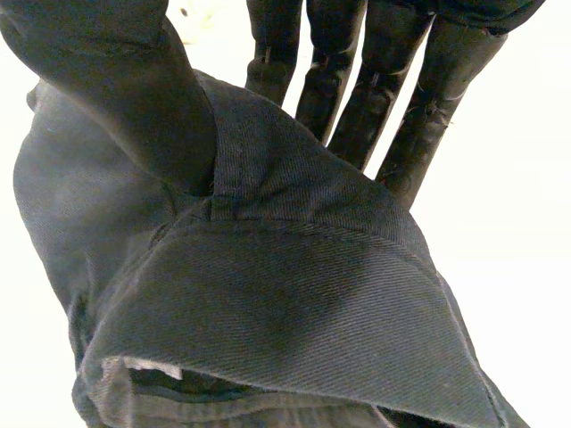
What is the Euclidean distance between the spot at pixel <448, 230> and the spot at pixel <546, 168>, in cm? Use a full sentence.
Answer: A straight line from the spot at pixel <448, 230> to the spot at pixel <546, 168> would be 18.7 centimeters long.
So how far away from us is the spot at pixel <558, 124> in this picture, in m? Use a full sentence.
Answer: The z-distance from the camera to the spot at pixel <558, 124> is 0.560 meters.
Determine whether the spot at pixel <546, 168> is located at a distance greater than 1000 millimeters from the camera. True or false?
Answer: false
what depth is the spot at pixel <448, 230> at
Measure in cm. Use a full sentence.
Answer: From where the picture was taken, the spot at pixel <448, 230> is about 67.5 centimeters away.
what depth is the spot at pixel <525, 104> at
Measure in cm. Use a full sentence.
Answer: The spot at pixel <525, 104> appears at a camera distance of 57.9 centimeters.
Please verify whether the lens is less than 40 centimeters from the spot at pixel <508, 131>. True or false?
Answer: false
